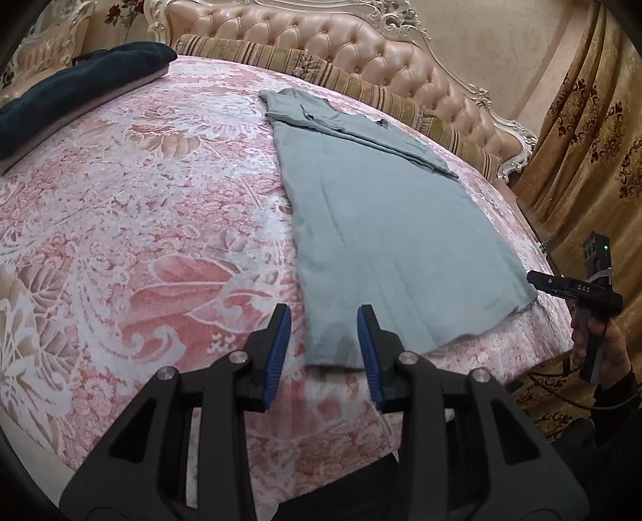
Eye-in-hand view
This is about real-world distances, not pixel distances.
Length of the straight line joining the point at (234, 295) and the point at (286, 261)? ~1.7 inches
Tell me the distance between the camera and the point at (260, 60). ~26.9 inches
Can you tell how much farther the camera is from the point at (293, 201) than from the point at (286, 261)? ~1.3 inches
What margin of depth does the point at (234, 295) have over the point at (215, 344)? ~0.9 inches
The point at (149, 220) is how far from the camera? ~5.2 inches
